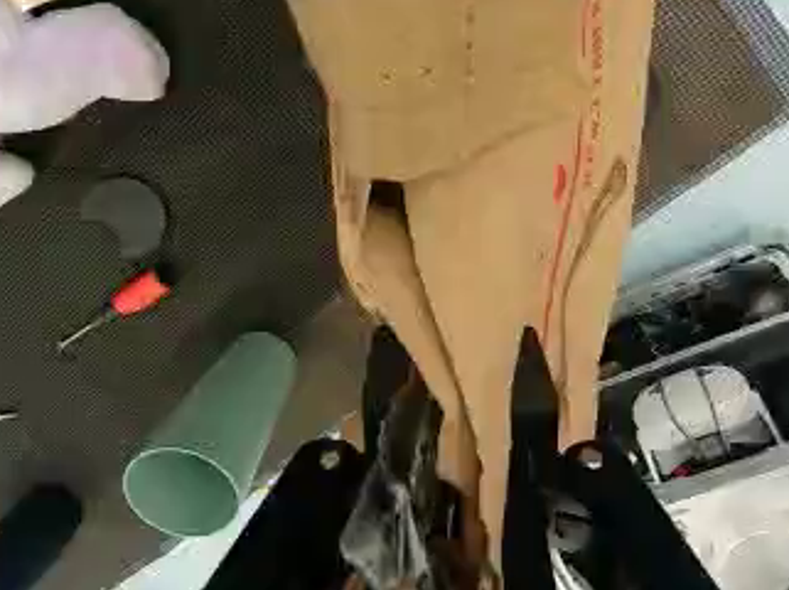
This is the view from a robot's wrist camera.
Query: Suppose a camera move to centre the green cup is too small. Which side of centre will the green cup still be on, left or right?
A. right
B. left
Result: B.
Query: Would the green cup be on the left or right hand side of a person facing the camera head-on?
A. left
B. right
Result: B.
